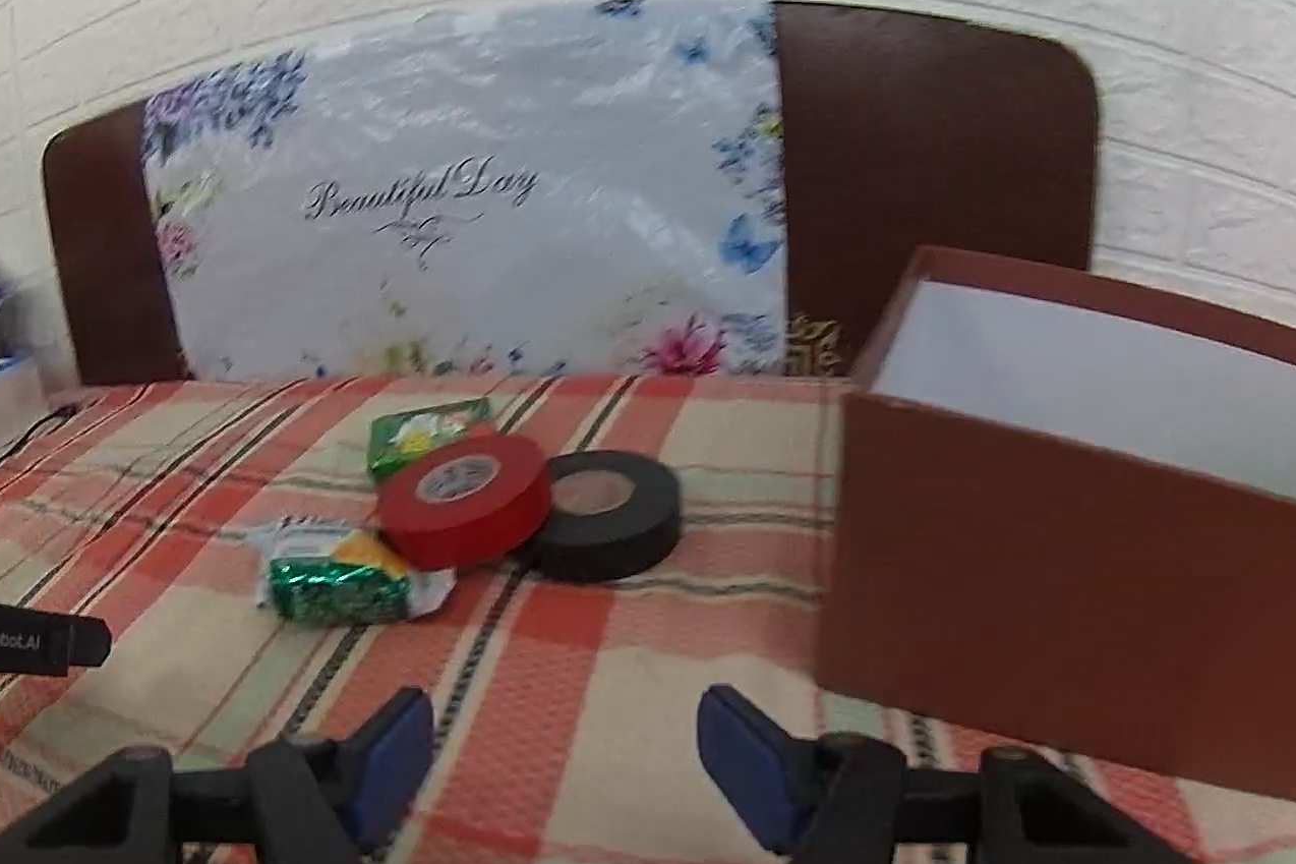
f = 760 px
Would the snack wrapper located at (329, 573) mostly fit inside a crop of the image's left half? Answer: Yes.
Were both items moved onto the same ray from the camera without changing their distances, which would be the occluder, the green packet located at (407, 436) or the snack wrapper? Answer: The snack wrapper.
